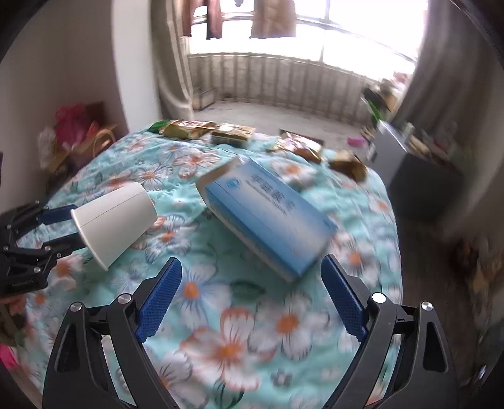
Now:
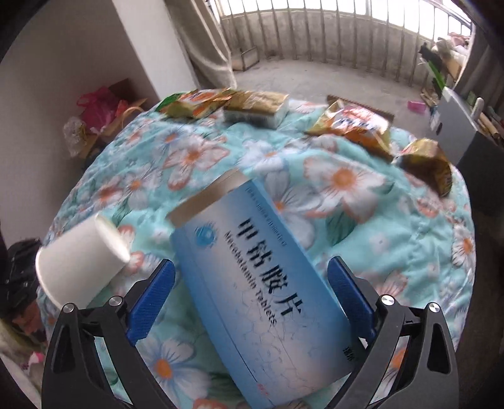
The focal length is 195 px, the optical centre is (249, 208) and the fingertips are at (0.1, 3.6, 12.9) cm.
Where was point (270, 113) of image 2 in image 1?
[244, 138]
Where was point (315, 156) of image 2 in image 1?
[276, 159]
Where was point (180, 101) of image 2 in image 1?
[175, 125]
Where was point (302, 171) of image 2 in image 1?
[270, 165]
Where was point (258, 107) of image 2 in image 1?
[237, 134]
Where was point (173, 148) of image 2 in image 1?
[178, 154]
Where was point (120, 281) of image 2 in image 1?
[142, 239]
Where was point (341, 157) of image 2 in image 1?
[291, 160]
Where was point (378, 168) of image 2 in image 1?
[311, 166]
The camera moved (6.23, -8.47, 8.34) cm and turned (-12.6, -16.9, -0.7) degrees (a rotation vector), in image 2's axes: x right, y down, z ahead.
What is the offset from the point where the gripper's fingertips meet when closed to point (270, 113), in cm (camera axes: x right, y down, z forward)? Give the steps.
In image 1: (244, 138)
Lens distortion: small
With the camera's turn undone = (244, 138) rotated by (12.6, 16.9, 0.7) degrees = (307, 80)
Disparity in x = 307 − 270 = 37 px
Pixels from centre = 307 − 249 = 58 px
Depth = (focal length × move right − pixels from centre × move ahead) / disparity = (195 × 6.23 − 58 × 8.34) / 37 = (1214.85 − 483.72) / 37 = 731.13 / 37 = 19.8 cm
Right of the camera ≈ 2.2 cm
Down from the camera ≈ -10.6 cm
Offset = (right, down, depth) − fingertips = (2.2, -10.6, 19.8) − (0.1, 3.6, 12.9) = (2.1, -14.2, 6.9) cm
Between the fingers? no
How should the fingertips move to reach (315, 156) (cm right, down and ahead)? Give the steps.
In image 1: (276, 159)
Lens distortion: small
With the camera's turn undone = (276, 159) rotated by (12.6, 16.9, 0.7) degrees = (346, 103)
Disparity in y = 103 − 156 = -53 px
Pixels from centre = 103 − 208 = -105 px
Depth = (focal length × move down − pixels from centre × move ahead) / disparity = (195 × (-8.47) − (-105) × 8.34) / (-53) = (-1651.65 − (-875.7)) / (-53) = -775.95 / (-53) = 14.6 cm
Right of the camera ≈ 5.3 cm
Down from the camera ≈ -4.2 cm
Offset = (right, down, depth) − fingertips = (5.3, -4.2, 14.6) − (0.1, 3.6, 12.9) = (5.2, -7.8, 1.7) cm
Between the fingers? no
